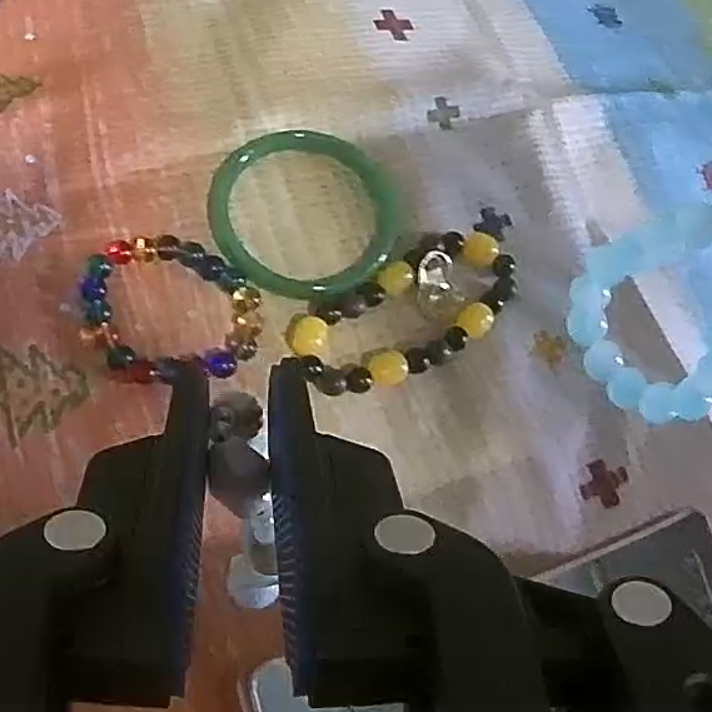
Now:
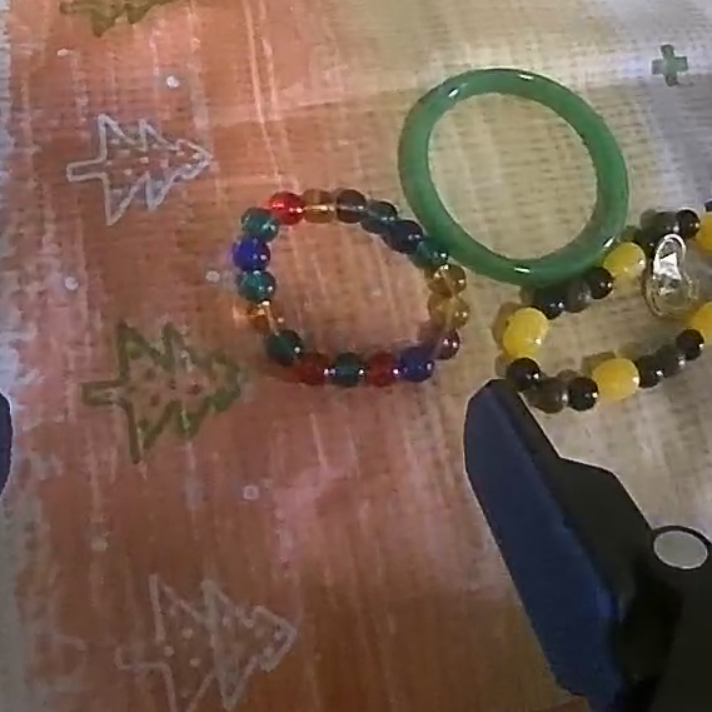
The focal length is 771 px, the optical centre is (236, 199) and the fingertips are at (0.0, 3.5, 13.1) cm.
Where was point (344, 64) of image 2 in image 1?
[165, 135]
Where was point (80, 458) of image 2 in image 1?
out of view
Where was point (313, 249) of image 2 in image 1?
[141, 282]
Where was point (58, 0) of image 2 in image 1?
out of view
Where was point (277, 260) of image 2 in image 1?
[113, 293]
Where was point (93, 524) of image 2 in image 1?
out of view
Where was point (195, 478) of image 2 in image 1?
[58, 458]
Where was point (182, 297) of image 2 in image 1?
[43, 324]
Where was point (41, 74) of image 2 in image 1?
out of view
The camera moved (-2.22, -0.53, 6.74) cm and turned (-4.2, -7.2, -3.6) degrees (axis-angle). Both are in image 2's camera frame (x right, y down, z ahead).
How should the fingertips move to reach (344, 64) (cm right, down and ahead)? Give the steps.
Match in image 1: (165, 135)
Lens distortion: small
With the camera's turn undone = (165, 135) rotated by (4.2, 7.2, 3.6) degrees = (268, 77)
Disparity in x = 268 - 344 = -76 px
Pixels from centre = 268 - 236 = 32 px
Depth = (focal length * move right - pixels from centre * move ahead) / disparity = (771 * (-2.22) - 32 * 6.74) / (-76) = (-1711.62 - 215.68) / (-76) = -1927.3 / (-76) = 25.4 cm
Right of the camera = (x - centre x) * depth / focal length = (344 - 236) * 25.4 / 771 = 3.6 cm
Down from the camera = (y - centre y) * depth / focal length = (64 - 199) * 25.4 / 771 = -4.4 cm
From the fingertips = (right, down, depth) - fingertips = (3.6, -4.4, 25.4) - (0.0, 3.5, 13.1) = (3.6, -7.9, 12.3) cm
Between the fingers? no
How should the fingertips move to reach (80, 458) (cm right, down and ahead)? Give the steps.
Match in image 1: out of view, so can't triangulate
Depth by eye: about 18.2 cm
Right of the camera: about -3.9 cm
Down from the camera: about 6.5 cm
From the fingertips = (right, down, depth) - fingertips = (-3.9, 6.5, 18.2) - (0.0, 3.5, 13.1) = (-3.9, 3.0, 5.1) cm
Between the fingers? no
